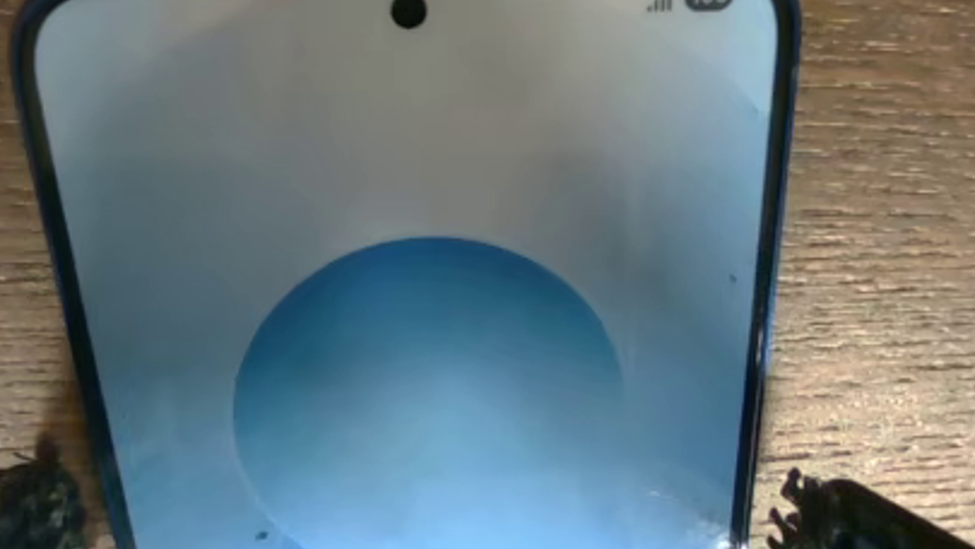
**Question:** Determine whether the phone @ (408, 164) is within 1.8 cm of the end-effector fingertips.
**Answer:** No

